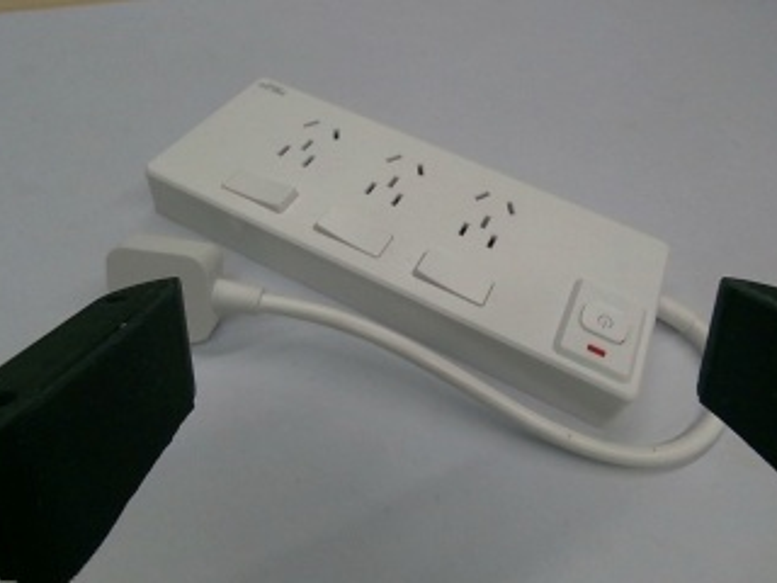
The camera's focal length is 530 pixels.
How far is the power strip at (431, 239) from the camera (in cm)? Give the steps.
Real size ≈ 20.9 cm
Edge pixels: (197, 127), (646, 342)
Size in the image = sqrt((646 - 197)^2 + (342 - 127)^2) = 498 px
Distance from the camera = focal length * real size / size in the image = 530 * 20.9 / 498 = 22.2 cm
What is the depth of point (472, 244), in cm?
21.3
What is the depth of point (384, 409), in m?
0.193
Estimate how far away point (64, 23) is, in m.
0.312
